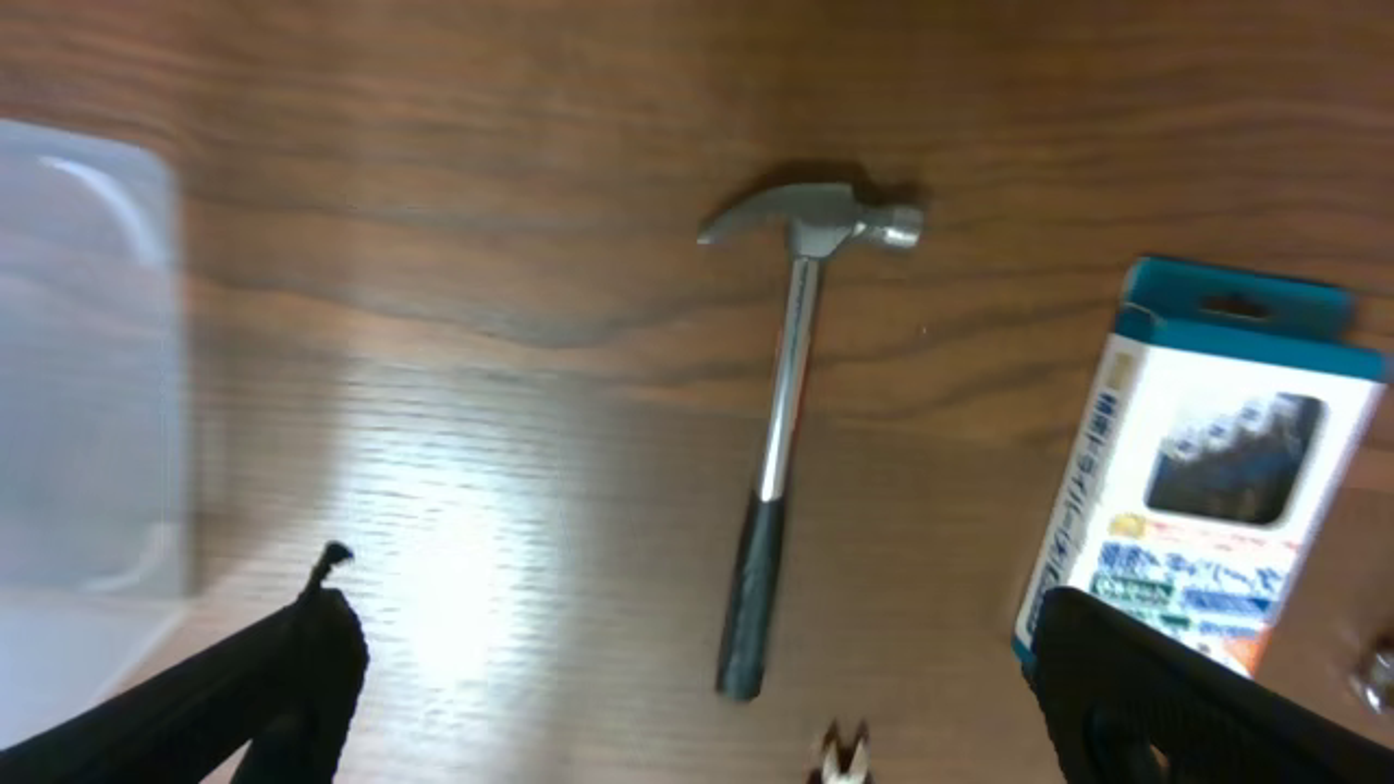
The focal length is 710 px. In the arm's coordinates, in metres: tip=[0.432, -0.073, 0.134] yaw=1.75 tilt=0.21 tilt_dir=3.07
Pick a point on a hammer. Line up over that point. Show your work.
Hammer: pixel (830, 218)
Going straight down, the gripper lands at: (669, 394)
Error right in the image ≈ 0.048 m
Error up in the image ≈ 0.056 m
Image right, in the arm's axes = (cos(yaw), sin(yaw)) = (cos(1.75), sin(1.75)) = (-0.178, 0.984)
Image up, in the arm's axes = (-sin(yaw), cos(yaw)) = (-0.984, -0.178)
Move = error right × image right + error up × image up = 0.048 × (-0.178, 0.984) + 0.056 × (-0.984, -0.178) = (-0.064, 0.037) m
Target = tip + move = (0.432, -0.073) + (-0.064, 0.037) = (0.368, -0.036) m
Distance to move = √((-0.064)² + 0.037²) = 0.074 m
Already lined up (within 0.02 m)? 0.074 ≥ 0.02, so no
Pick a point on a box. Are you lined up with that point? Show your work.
Box: pixel (1231, 393)
Going straight down, the gripper lands at: (669, 394)
Error right in the image ≈ 0.175 m
Error up in the image ≈ 0.005 m
Image right, in the arm's axes = (cos(yaw), sin(yaw)) = (cos(1.75), sin(1.75)) = (-0.178, 0.984)
Image up, in the arm's axes = (-sin(yaw), cos(yaw)) = (-0.984, -0.178)
Move = error right × image right + error up × image up = 0.175 × (-0.178, 0.984) + 0.005 × (-0.984, -0.178) = (-0.036, 0.171) m
Target = tip + move = (0.432, -0.073) + (-0.036, 0.171) = (0.396, 0.098) m
Distance to move = √((-0.036)² + 0.171²) = 0.175 m
Lined up (within 0.02 m)? 0.175 ≥ 0.02, so no
